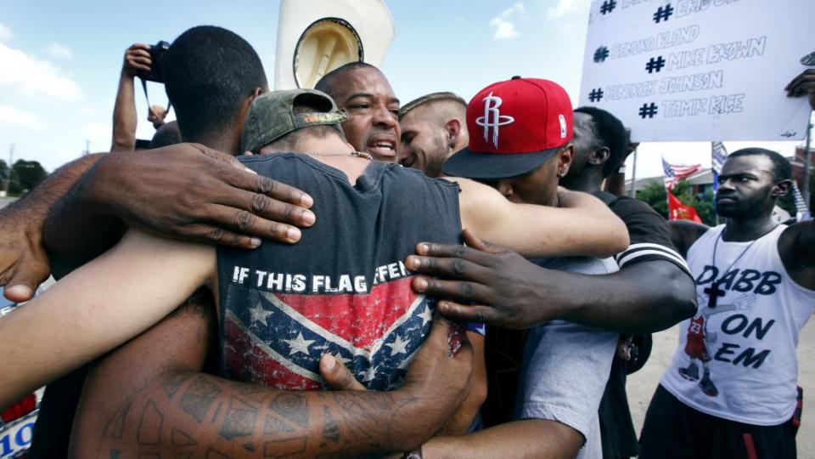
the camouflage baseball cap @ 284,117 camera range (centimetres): 90
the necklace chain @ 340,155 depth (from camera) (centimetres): 86
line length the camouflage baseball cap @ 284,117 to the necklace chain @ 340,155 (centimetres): 13
